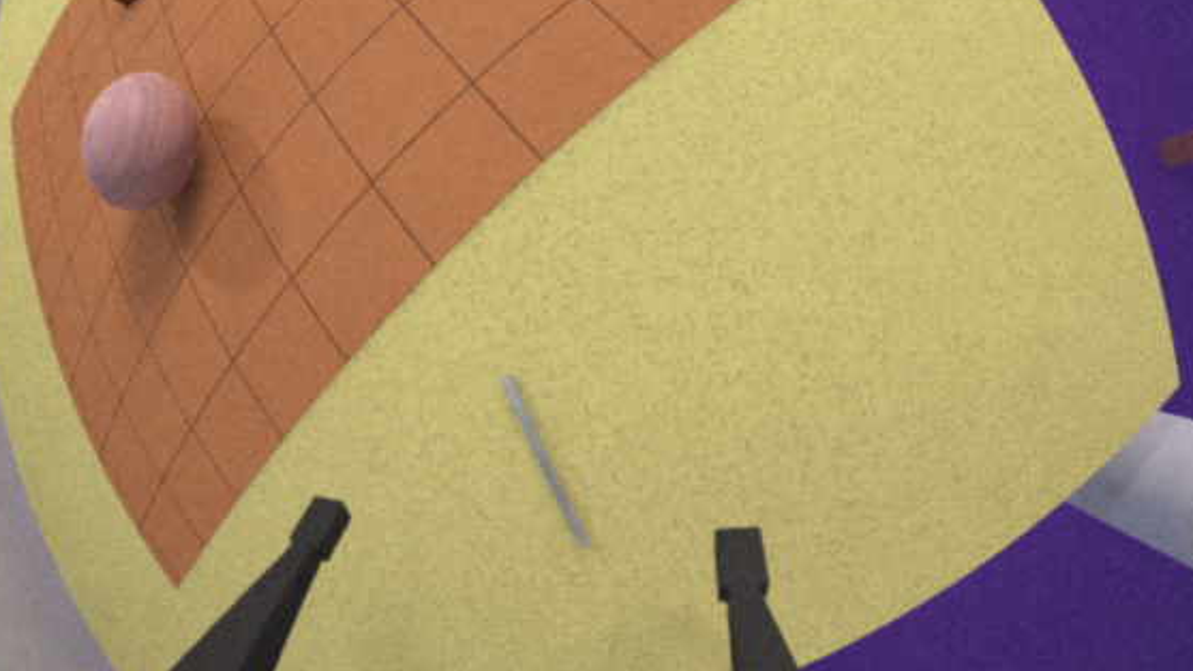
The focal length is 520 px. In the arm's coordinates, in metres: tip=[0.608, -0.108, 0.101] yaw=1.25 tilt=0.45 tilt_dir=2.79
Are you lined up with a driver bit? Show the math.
Driver bit: pixel (545, 461)
Going straight down, the gripper lands at: (565, 446)
Gap right in the image ≈ -0.007 m
Gap up in the image ≈ -0.004 m
Image right, in the arm's axes = (cos(yaw), sin(yaw)) = (cos(1.25), sin(1.25)) = (0.315, 0.949)
Image up, in the arm's axes = (-sin(yaw), cos(yaw)) = (-0.949, 0.315)
Move = gap right * image right + gap up * image up = -0.007 * (0.315, 0.949) + (-0.004) * (-0.949, 0.315) = (0.002, -0.008) m
Target = tip + move = (0.608, -0.108) + (0.002, -0.008) = (0.610, -0.116) m
Distance to move = sqrt(0.002^2 + (-0.008)^2) = 0.008 m
Lined up (within 0.02 m)? 0.008 < 0.02, so yes
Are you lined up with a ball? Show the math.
Ball: pixel (140, 142)
Going straight down, the gripper lands at: (565, 446)
Gap right in the image ≈ -0.172 m
Gap up in the image ≈ 0.115 m
Image right, in the arm's axes = (cos(yaw), sin(yaw)) = (cos(1.25), sin(1.25)) = (0.315, 0.949)
Image up, in the arm's axes = (-sin(yaw), cos(yaw)) = (-0.949, 0.315)
Move = gap right * image right + gap up * image up = -0.172 * (0.315, 0.949) + 0.115 * (-0.949, 0.315) = (-0.163, -0.127) m
Target = tip + move = (0.608, -0.108) + (-0.163, -0.127) = (0.445, -0.235) m
Distance to move = sqrt((-0.163)^2 + (-0.127)^2) = 0.207 m
Lined up (within 0.02 m)? 0.207 >= 0.02, so no
